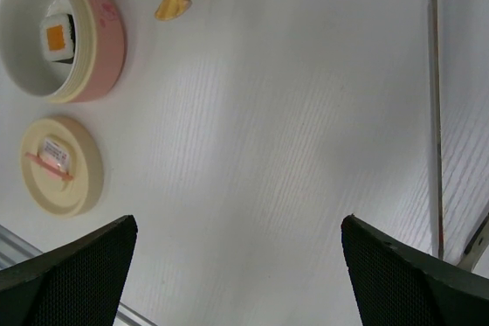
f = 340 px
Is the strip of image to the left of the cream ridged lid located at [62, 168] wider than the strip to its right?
No

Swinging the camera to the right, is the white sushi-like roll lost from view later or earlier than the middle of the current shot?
Earlier

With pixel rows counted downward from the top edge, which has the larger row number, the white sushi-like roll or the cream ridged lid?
The cream ridged lid

